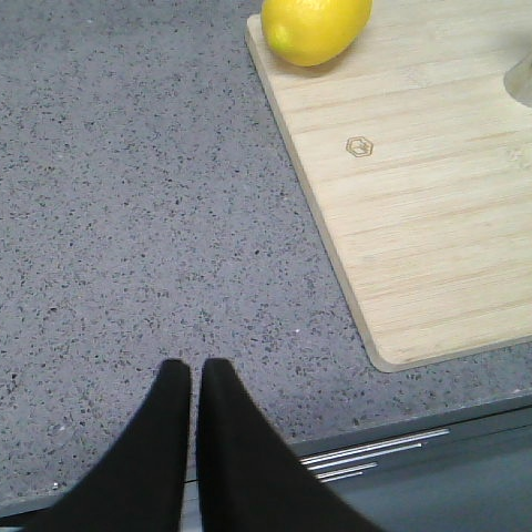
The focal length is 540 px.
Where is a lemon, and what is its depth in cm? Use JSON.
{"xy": [308, 32], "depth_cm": 34.6}
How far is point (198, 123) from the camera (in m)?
0.387
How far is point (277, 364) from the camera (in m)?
0.303
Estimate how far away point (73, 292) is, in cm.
32.4
